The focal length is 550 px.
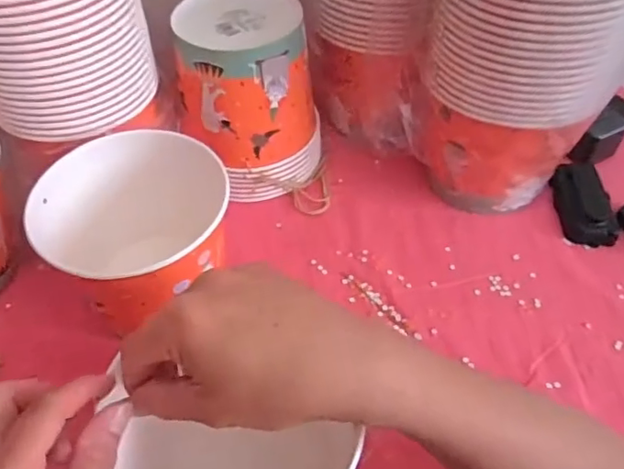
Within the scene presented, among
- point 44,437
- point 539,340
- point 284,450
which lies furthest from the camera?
point 539,340

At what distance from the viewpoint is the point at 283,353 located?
0.270 metres

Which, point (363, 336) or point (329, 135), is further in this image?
point (329, 135)

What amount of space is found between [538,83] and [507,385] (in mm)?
255

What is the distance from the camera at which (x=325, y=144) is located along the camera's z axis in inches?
26.48

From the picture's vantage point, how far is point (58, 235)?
48.1cm

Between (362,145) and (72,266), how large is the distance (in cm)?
35.6

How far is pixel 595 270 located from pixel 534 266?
0.058m

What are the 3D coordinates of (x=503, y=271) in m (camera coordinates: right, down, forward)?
(0.193, 0.037, 0.569)

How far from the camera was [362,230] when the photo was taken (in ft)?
1.985

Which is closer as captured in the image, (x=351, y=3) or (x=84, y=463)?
(x=84, y=463)

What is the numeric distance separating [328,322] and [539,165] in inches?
14.14

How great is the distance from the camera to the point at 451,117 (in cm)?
54.3

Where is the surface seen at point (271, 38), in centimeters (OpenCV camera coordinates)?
(-4.0, -19.3, 54.0)

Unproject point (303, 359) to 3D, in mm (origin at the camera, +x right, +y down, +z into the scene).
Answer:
(-4, 61, 270)

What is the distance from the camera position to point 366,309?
1.768ft

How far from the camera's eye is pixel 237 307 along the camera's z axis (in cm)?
27.1

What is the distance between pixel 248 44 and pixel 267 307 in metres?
0.348

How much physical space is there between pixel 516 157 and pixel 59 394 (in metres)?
0.441

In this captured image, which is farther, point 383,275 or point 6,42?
point 383,275

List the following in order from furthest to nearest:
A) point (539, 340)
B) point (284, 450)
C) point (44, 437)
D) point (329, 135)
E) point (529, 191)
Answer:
point (329, 135)
point (529, 191)
point (539, 340)
point (284, 450)
point (44, 437)

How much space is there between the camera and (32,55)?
18.80 inches

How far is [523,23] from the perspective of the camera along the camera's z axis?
1.448 feet
